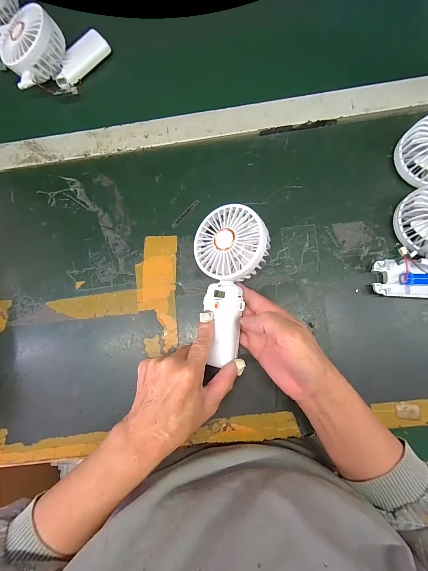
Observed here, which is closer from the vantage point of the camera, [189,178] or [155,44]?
[189,178]

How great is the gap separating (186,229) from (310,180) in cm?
18.0

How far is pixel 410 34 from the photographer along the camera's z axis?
0.442 m

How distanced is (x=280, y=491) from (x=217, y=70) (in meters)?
0.758

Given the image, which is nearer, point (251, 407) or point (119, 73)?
point (251, 407)

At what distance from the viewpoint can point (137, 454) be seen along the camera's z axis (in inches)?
9.41

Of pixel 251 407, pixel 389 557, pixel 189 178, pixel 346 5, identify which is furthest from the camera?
pixel 346 5

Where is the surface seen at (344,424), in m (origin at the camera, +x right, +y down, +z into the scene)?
(0.123, 0.131, 0.253)

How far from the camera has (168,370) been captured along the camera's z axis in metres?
0.248

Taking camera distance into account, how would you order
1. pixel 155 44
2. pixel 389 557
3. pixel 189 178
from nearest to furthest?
pixel 389 557 → pixel 189 178 → pixel 155 44

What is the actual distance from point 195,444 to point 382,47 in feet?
2.333

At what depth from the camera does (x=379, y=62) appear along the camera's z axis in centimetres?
48.5

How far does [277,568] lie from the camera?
0.187 meters

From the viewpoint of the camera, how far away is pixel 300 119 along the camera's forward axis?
1.204 ft

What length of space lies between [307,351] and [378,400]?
0.159m

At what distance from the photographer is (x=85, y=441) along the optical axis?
0.335 meters

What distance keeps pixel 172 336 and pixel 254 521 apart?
200 mm

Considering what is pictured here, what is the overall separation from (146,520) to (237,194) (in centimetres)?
35.9

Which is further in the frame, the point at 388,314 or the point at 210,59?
the point at 210,59

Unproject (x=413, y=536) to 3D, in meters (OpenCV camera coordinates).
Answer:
(0.174, 0.219, 0.233)

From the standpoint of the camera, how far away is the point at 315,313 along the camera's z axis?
1.108ft

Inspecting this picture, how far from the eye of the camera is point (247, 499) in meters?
0.229

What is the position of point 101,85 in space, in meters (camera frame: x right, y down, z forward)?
(-0.231, -0.412, 0.550)
